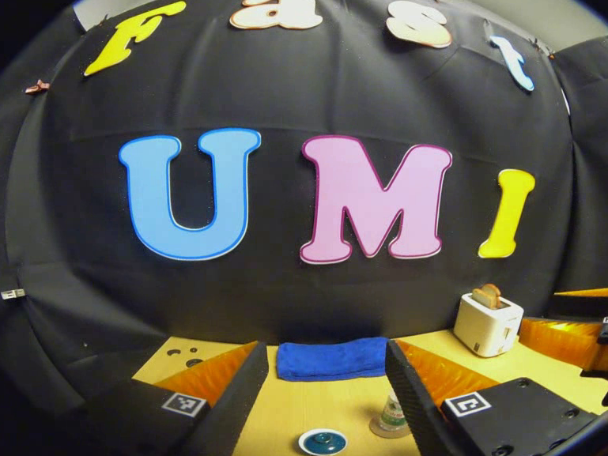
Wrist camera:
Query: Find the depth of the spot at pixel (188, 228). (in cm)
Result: About 50.3 centimeters.
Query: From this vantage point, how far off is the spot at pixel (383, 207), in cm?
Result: About 52.2 centimeters.
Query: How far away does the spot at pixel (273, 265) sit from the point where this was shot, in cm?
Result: About 55.7 centimeters.
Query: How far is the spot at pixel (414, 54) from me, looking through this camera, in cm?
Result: About 45.5 centimeters.
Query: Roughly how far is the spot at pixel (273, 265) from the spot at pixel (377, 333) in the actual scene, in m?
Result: About 0.397 meters.
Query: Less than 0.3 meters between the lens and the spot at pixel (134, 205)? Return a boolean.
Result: False
